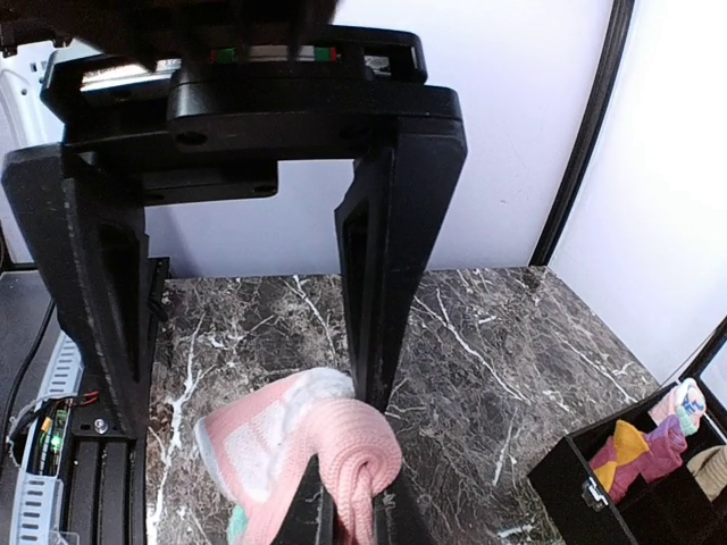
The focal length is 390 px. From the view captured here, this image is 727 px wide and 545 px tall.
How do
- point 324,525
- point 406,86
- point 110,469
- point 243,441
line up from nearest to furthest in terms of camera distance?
point 324,525
point 406,86
point 243,441
point 110,469

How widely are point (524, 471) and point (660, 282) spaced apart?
1.372 ft

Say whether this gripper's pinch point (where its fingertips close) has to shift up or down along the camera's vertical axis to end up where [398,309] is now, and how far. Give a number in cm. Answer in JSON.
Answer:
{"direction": "up", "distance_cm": 4.3}

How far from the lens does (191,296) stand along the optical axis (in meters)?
0.488

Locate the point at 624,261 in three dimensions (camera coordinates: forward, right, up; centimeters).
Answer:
(58.2, 48.8, 2.1)

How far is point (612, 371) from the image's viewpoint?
488 mm

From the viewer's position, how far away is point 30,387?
30.9cm

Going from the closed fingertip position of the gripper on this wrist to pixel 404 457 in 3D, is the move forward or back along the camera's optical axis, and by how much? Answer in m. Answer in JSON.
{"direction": "forward", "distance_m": 0.263}

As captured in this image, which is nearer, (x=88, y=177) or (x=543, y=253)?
(x=88, y=177)

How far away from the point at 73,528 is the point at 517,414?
46.8cm

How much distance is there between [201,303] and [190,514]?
28.0 centimetres

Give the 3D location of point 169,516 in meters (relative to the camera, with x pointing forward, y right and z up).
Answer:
(0.255, -0.151, -0.201)

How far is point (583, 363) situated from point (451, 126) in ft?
1.796

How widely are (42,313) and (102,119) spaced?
0.480 metres

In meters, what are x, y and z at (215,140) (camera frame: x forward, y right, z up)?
(0.084, -0.032, 0.031)

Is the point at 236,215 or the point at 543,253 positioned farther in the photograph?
the point at 543,253

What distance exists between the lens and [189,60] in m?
0.071

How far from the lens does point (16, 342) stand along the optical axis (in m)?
0.350

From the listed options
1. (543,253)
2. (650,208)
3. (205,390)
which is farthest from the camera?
(543,253)

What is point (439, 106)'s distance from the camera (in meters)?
0.084

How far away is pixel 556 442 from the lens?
0.378 m

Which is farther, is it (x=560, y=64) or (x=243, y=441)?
(x=560, y=64)

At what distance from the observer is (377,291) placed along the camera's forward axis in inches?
3.69

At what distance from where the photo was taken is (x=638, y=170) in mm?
538

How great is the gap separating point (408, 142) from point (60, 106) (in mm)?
86

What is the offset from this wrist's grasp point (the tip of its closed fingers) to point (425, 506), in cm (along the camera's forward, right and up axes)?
(21.1, 6.6, -15.9)

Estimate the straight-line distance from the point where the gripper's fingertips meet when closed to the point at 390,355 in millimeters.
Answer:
32
